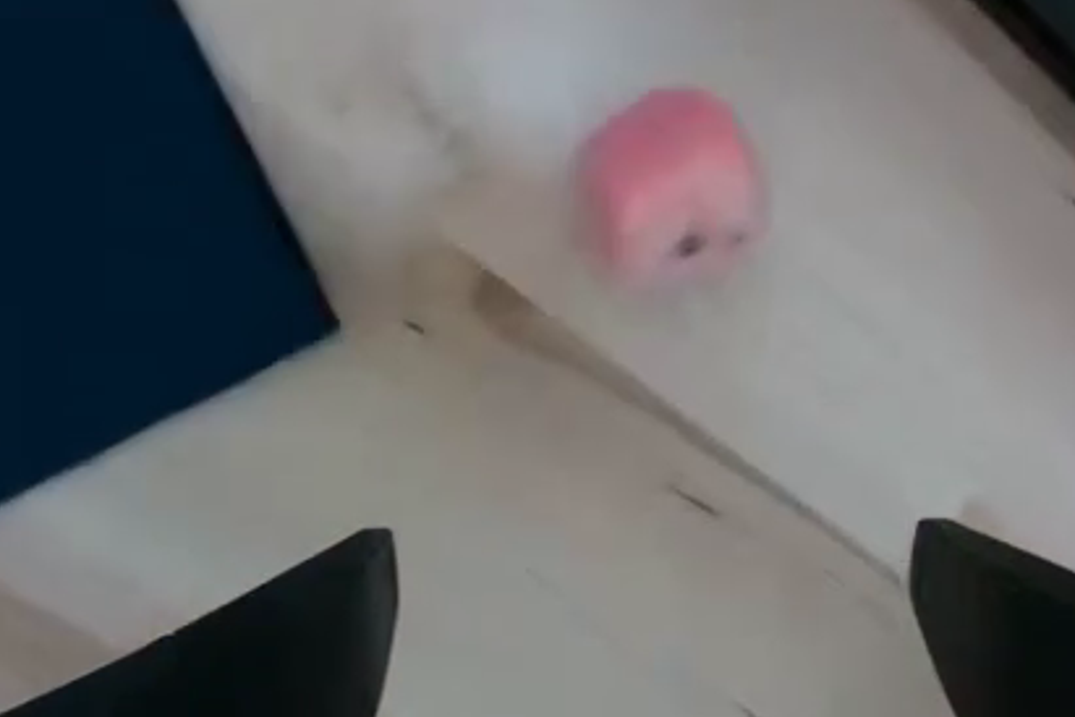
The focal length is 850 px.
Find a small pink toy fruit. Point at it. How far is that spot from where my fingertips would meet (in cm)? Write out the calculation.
Where the fingertips would meet: at (652, 561), depth ≈ 11.0 cm
Small pink toy fruit: at (665, 160), depth ≈ 13.2 cm
Forward = object depth - fingertip depth = 13.2 - 11.0 = 2.2 cm
Right of the fingertips ≈ 0.4 cm
Down from the fingertips ≈ -5.9 cm
Distance = sqrt(forward^2 + right^2 + down^2) = sqrt(2.2^2 + 0.4^2 + (-5.9)^2) = 6.3 cm
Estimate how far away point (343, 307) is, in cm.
16.0
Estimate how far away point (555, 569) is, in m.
0.178
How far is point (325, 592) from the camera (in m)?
0.085
